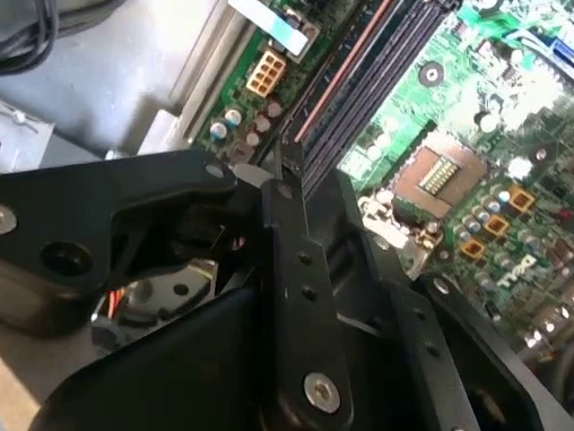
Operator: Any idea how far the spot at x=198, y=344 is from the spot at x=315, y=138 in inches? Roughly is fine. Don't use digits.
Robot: Six inches.
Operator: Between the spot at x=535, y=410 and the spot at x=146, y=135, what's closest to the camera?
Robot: The spot at x=535, y=410.
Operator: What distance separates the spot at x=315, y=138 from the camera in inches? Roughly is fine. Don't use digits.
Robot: Nine inches.
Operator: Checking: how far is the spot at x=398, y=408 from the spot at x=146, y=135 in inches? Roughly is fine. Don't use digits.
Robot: Eight inches.
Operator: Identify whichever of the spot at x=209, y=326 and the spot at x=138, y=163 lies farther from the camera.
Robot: The spot at x=138, y=163.
